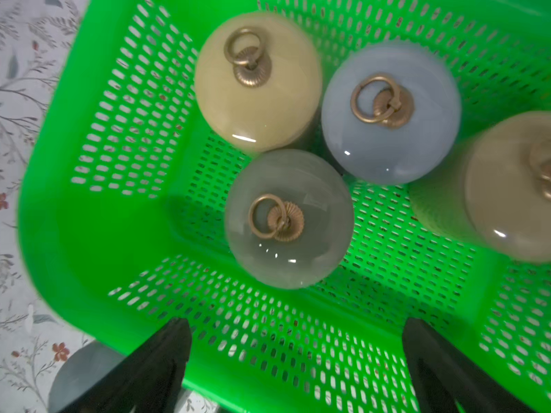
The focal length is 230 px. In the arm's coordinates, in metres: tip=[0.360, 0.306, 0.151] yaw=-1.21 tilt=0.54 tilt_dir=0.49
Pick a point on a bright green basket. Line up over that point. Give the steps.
Bright green basket: at (132, 171)
Going straight down, the gripper lands at: (302, 301)
Gap right in the image ≈ -0.144 m
Gap up in the image ≈ 0.079 m
Image right, in the arm's axes = (cos(yaw), sin(yaw)) = (cos(-1.21), sin(-1.21)) = (0.353, -0.936)
Image up, in the arm's axes = (-sin(yaw), cos(yaw)) = (0.936, 0.353)
Move = gap right × image right + gap up × image up = -0.144 × (0.353, -0.936) + 0.079 × (0.936, 0.353) = (0.023, 0.163) m
Target = tip + move = (0.360, 0.306) + (0.023, 0.163) = (0.383, 0.469) m
Length of the move = √(0.023² + 0.163²) = 0.165 m
Lined up to begin with (within 0.02 m)? 0.165 ≥ 0.02, so no
